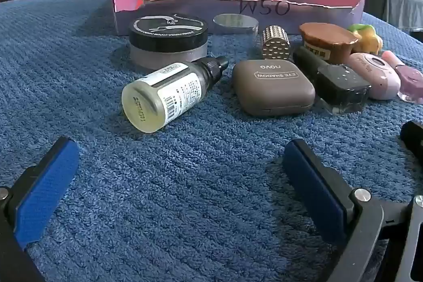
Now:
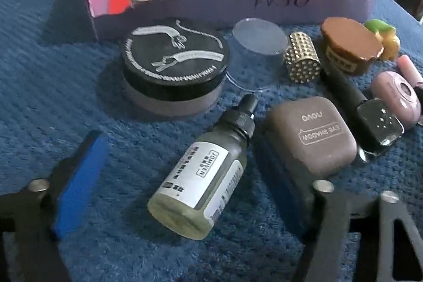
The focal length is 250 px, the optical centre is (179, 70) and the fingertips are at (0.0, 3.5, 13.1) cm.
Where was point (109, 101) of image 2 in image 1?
[117, 62]
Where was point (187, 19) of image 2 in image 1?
[182, 14]
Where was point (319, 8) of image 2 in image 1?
[301, 17]
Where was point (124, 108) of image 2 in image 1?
[126, 66]
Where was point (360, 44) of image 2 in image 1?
[333, 35]
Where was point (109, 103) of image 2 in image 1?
[117, 63]
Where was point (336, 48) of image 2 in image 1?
[310, 39]
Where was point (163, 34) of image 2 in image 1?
[162, 19]
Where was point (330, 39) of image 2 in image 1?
[305, 33]
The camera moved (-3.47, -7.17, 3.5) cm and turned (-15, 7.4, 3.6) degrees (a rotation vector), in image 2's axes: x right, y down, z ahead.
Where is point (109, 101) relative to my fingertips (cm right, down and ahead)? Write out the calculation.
In image 1: (117, 62)
Lens distortion: small
Without the rotation = (117, 62) rotated by (15, -7.4, -3.6) degrees = (75, -2)
Parallax in y = -2 - 101 = -103 px
Pixels from centre = -2 - 70 = -72 px
Depth = (focal length × move down - pixels from centre × move ahead) / parallax = (250 × (-7.17) - (-72) × 3.5) / (-103) = (-1792.5 - (-252)) / (-103) = -1540.5 / (-103) = 15.0 cm
Right of the camera = (x - centre x) × depth / focal length = (109 - 179) × 15.0 / 250 = -4.2 cm
Down from the camera = (y - centre y) × depth / focal length = (101 - 70) × 15.0 / 250 = 1.9 cm
Offset = (right, down, depth) - fingertips = (-4.2, 1.9, 15.0) - (0.0, 3.5, 13.1) = (-4.2, -1.6, 1.9) cm
Between the fingers? no
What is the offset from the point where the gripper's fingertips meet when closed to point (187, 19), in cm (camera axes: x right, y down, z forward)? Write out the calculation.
In image 1: (182, 14)
Lens distortion: small
Without the rotation = (182, 14) rotated by (15, -7.4, -3.6) degrees = (142, -61)
Parallax in y = -61 - 19 = -80 px
Pixels from centre = -61 - 70 = -131 px
Depth = (focal length × move down - pixels from centre × move ahead) / parallax = (250 × (-7.17) - (-131) × 3.5) / (-80) = (-1792.5 - (-458.5)) / (-80) = -1334 / (-80) = 16.7 cm
Right of the camera = (x - centre x) × depth / focal length = (187 - 179) × 16.7 / 250 = 0.5 cm
Down from the camera = (y - centre y) × depth / focal length = (19 - 70) × 16.7 / 250 = -3.4 cm
Offset = (right, down, depth) - fingertips = (0.5, -3.4, 16.7) - (0.0, 3.5, 13.1) = (0.5, -6.9, 3.6) cm
Between the fingers? no
